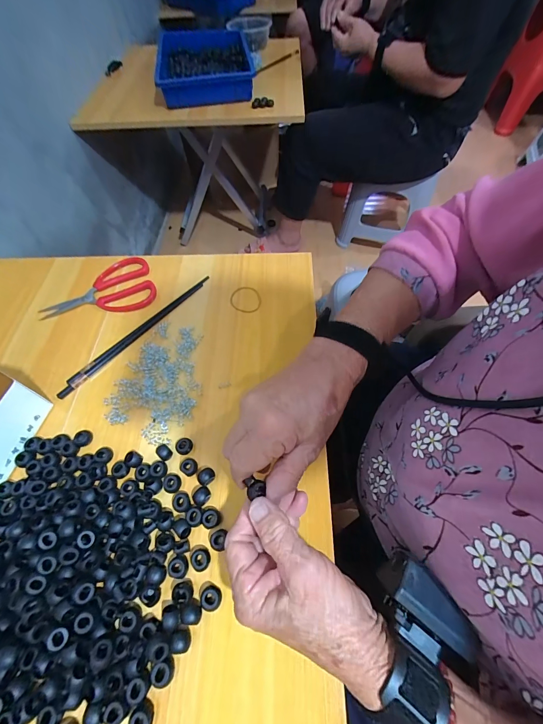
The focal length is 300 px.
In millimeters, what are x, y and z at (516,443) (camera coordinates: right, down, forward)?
(161, 54, 199)

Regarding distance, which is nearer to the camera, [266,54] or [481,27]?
[481,27]

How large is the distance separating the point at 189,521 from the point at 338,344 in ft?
0.705

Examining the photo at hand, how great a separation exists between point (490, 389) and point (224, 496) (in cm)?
25.2

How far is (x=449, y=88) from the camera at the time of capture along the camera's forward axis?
0.727m

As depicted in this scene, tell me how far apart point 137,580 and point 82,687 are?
0.070 metres

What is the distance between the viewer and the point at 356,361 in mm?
260

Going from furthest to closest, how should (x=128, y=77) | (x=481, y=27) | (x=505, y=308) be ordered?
1. (x=128, y=77)
2. (x=481, y=27)
3. (x=505, y=308)

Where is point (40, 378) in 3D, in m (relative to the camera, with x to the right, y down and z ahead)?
(-0.291, 0.021, 0.381)

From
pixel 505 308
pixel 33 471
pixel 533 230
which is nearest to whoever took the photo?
pixel 533 230

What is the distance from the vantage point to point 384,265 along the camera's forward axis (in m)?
0.293

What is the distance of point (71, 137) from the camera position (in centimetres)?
78.5

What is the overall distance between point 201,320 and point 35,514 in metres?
0.273

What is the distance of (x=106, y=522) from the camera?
28.8 centimetres

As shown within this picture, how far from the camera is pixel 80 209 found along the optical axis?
833 millimetres

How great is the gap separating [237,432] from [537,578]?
7.95 inches

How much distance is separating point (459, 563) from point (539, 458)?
99 mm

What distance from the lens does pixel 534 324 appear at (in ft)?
0.686

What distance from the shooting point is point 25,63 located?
0.664 metres

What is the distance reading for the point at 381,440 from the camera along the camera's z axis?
351 millimetres

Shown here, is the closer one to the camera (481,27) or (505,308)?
(505,308)

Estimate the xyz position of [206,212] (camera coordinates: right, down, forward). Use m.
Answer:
(-0.297, -0.684, 1.379)

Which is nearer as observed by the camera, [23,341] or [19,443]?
[19,443]
